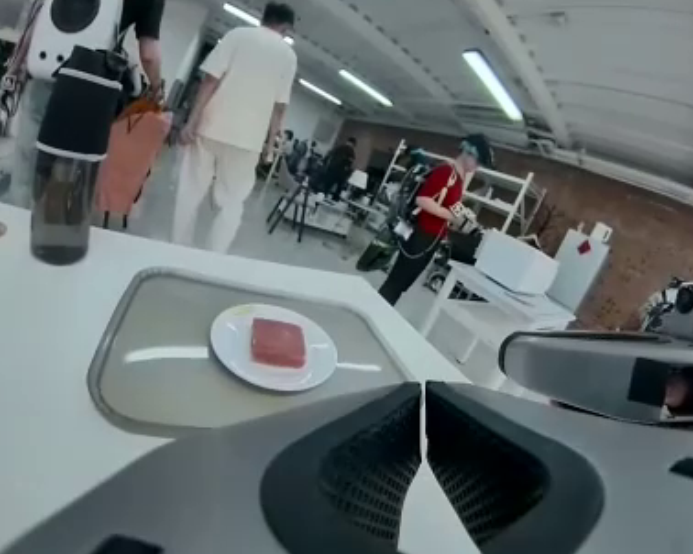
Tell me the distance from the camera to pixel column 618, row 208. [centimeters] No need to be exact. Answer: Depth: 232 cm.
Pixel column 264, row 250 is how far from the camera? [centimeters] No need to be exact. Answer: Roughly 263 cm.
Locate the meat and estimate the distance from the camera (centimeters). Answer: column 275, row 342, 33 cm
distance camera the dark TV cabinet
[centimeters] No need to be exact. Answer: I can't see the dark TV cabinet here.
